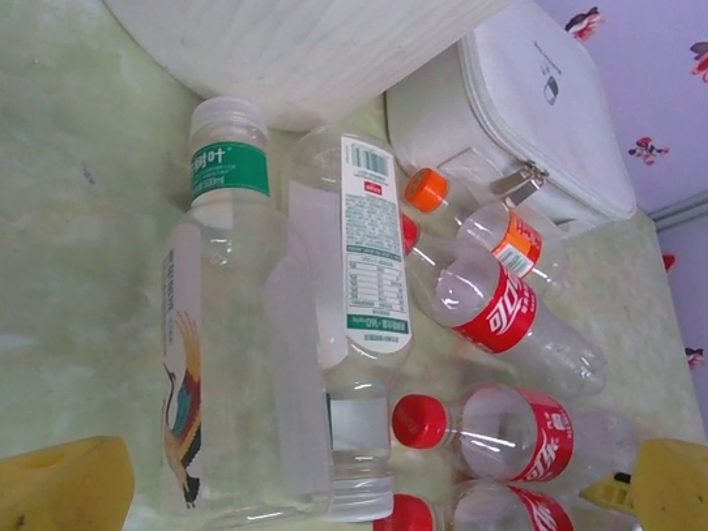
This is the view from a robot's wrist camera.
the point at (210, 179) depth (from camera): 9.8 inches.
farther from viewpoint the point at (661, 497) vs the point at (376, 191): The point at (376, 191).
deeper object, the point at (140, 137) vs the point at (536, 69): The point at (536, 69).
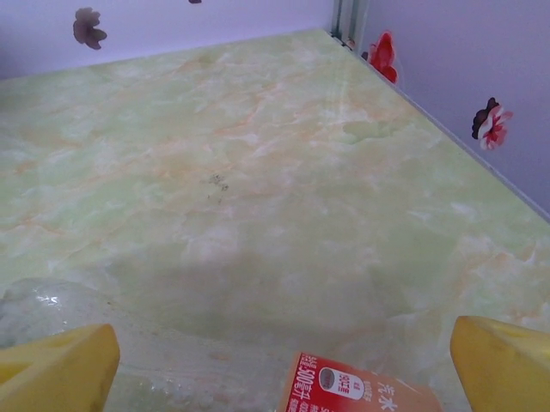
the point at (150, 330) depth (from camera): 6.5 inches.
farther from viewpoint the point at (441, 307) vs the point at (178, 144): The point at (178, 144).
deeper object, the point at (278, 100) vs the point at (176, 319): The point at (278, 100).
